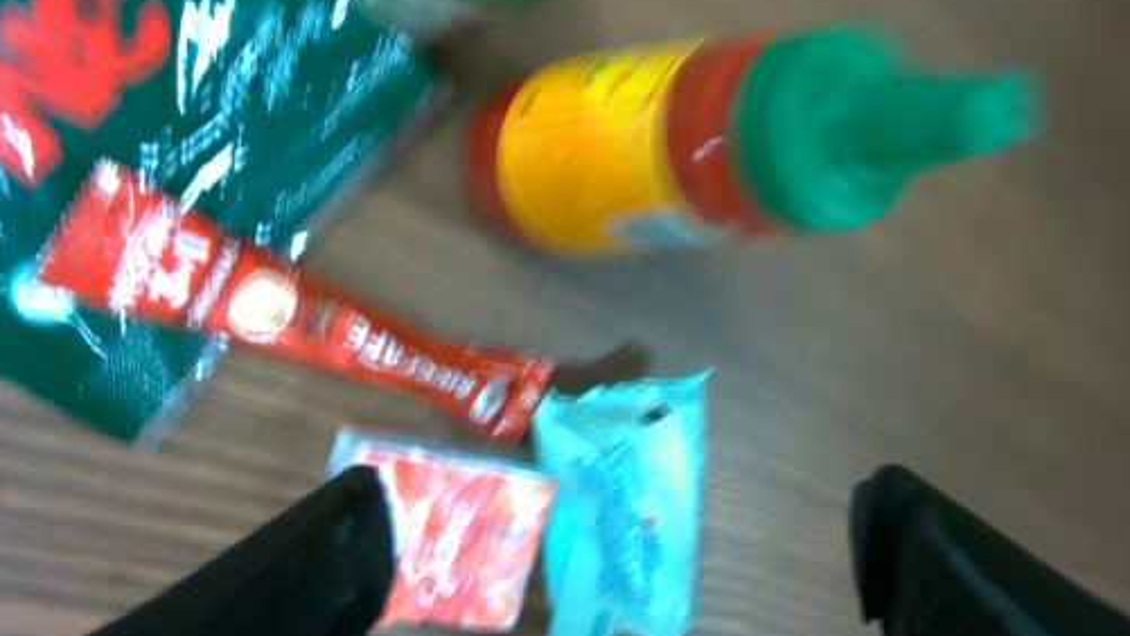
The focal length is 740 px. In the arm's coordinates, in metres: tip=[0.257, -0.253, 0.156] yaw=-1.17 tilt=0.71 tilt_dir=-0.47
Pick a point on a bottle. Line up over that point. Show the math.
Bottle: at (749, 136)
Where the gripper would land: (358, 344)
Offset right in the image ≈ 0.047 m
Offset up in the image ≈ 0.055 m
Image right, in the arm's axes = (cos(yaw), sin(yaw)) = (cos(-1.17), sin(-1.17)) = (0.390, -0.921)
Image up, in the arm's axes = (-sin(yaw), cos(yaw)) = (0.921, 0.390)
Move = offset right × image right + offset up × image up = 0.047 × (0.390, -0.921) + 0.055 × (0.921, 0.390) = (0.069, -0.022) m
New position = tip + move = (0.257, -0.253) + (0.069, -0.022) = (0.326, -0.275) m
Length of the move = √(0.069² + (-0.022)²) = 0.072 m
Lined up to begin with (within 0.02 m)? 0.072 ≥ 0.02, so no
